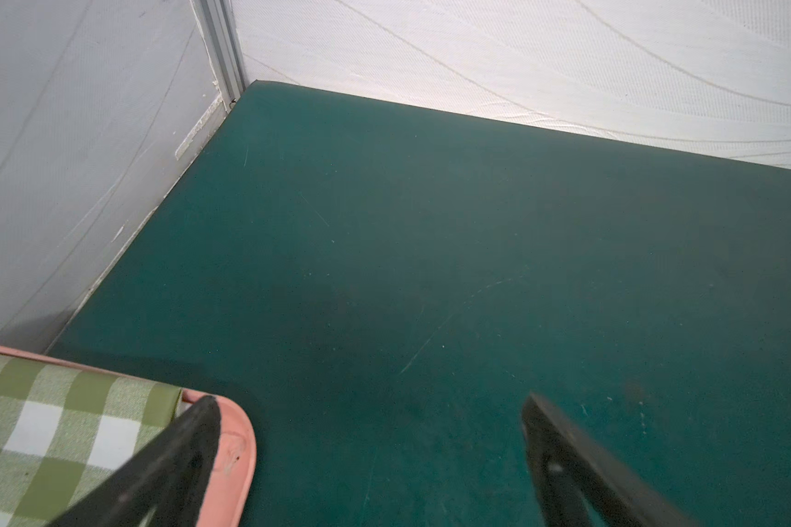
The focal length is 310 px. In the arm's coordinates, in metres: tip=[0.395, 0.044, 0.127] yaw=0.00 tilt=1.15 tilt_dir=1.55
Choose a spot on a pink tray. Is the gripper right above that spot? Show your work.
Pink tray: pixel (235, 456)
Spot straight below the gripper: (364, 463)
Offset right in the image ≈ -0.074 m
Offset up in the image ≈ 0.003 m
Image right, in the arm's axes = (cos(yaw), sin(yaw)) = (cos(0.00), sin(0.00)) = (1.000, 0.000)
Image up, in the arm's axes = (-sin(yaw), cos(yaw)) = (0.000, 1.000)
Move = offset right * image right + offset up * image up = -0.074 * (1.000, 0.000) + 0.003 * (0.000, 1.000) = (-0.074, 0.003) m
Goal = tip + move = (0.395, 0.044) + (-0.074, 0.003) = (0.321, 0.047) m
Length of the move = sqrt((-0.074)^2 + 0.003^2) = 0.074 m
Lined up (within 0.02 m)? 0.074 >= 0.02, so no
